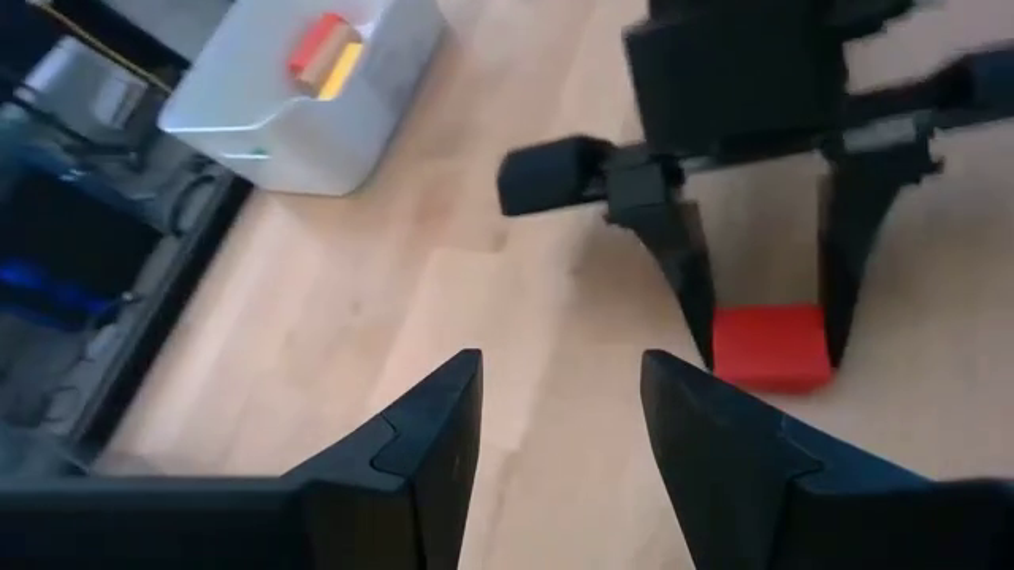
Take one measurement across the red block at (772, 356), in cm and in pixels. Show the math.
Actual span ≈ 3.3 cm
Edge pixels: (772, 304), (772, 391)
Span in the image = 391 - 304 = 87 px
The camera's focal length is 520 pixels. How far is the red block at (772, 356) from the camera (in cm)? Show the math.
Depth = focal length · actual span / span in the image = 520 · 3.3 / 87 = 19.7 cm
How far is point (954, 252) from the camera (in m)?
0.20
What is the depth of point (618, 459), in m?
0.21
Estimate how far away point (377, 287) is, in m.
0.32
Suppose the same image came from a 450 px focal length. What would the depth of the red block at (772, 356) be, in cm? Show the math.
Depth = focal length · actual span / span in the image = 450 · 3.3 / 87 = 17.1 cm
